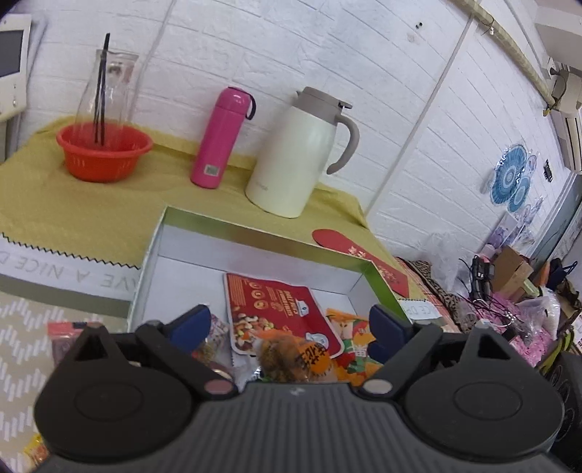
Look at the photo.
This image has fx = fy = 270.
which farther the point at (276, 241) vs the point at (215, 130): The point at (215, 130).
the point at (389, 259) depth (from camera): 61.4 centimeters.
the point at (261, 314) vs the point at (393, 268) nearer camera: The point at (261, 314).
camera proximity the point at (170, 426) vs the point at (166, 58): The point at (170, 426).
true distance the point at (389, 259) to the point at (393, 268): 4.1 centimeters.
